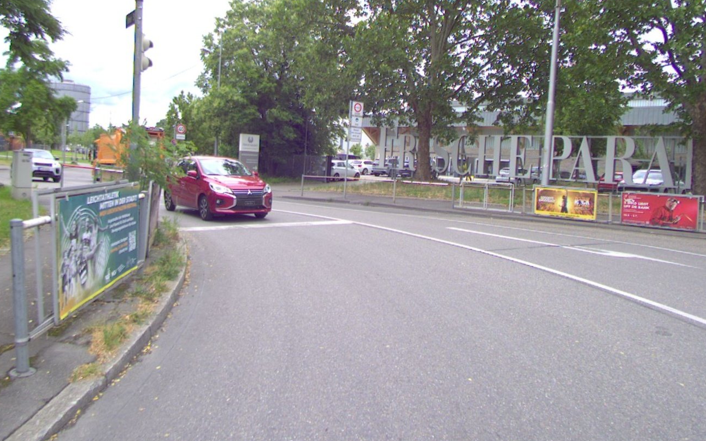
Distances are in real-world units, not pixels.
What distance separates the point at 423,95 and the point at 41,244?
25469mm

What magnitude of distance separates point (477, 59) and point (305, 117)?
62.4ft

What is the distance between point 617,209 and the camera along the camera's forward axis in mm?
19498

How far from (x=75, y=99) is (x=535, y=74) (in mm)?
49413

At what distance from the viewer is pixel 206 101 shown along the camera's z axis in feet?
111

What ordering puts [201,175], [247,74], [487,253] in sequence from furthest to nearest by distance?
[247,74] > [201,175] > [487,253]

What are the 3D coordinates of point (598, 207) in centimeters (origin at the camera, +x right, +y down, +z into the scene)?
(737, -41, 1740)

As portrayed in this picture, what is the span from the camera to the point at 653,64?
20682mm

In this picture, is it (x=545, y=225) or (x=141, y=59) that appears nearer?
(x=141, y=59)

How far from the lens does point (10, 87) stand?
51.1 m

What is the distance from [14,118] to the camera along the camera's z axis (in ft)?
173

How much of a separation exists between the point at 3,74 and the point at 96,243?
2342 inches

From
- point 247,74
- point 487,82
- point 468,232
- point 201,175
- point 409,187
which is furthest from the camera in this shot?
point 247,74

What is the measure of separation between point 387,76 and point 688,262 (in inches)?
746

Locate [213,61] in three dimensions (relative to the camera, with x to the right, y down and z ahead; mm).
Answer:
(-9891, -10832, 36949)

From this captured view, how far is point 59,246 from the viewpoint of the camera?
12.3 ft

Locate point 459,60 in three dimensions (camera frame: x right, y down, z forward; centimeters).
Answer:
(524, -766, 2723)

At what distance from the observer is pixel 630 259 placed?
29.8ft

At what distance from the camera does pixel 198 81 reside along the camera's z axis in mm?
38956

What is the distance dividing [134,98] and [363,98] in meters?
19.4

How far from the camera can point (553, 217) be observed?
59.1 ft

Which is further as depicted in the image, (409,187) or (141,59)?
(409,187)

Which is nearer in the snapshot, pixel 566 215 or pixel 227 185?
pixel 227 185
